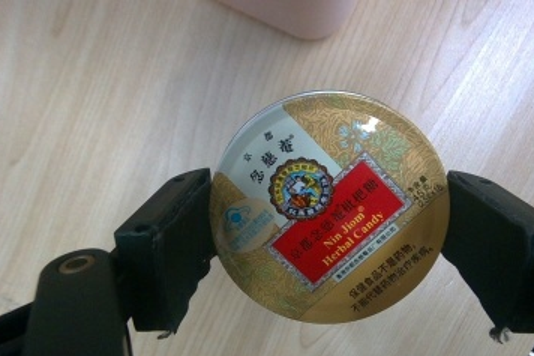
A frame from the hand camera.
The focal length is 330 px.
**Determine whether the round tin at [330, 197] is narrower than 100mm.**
yes

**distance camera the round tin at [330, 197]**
It's about 0.086m away.

